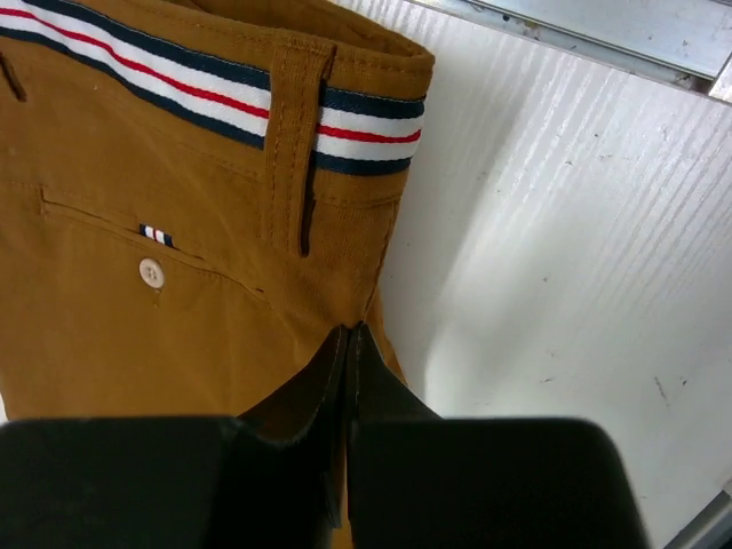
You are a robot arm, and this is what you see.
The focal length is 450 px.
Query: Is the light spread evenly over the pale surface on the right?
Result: No, it has brighter patches and softer shadowed areas.
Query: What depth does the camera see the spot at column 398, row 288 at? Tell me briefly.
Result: 20.2 cm.
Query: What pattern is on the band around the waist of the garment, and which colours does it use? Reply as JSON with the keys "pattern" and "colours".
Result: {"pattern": "stripes", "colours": ["navy", "white", "red"]}
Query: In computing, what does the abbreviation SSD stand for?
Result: Solid-state drive
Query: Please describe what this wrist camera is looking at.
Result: A pair of brown trousers lies on a pale, slightly dirty surface, with the waist towards the top of the view. The dark gripper fingers reach in from the bottom and meet in a point over the fabric. Metal strips or rails can be seen at the upper right and lower right.
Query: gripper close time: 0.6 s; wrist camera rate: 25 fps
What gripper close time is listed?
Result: The listed gripper close time is 0.6 s.
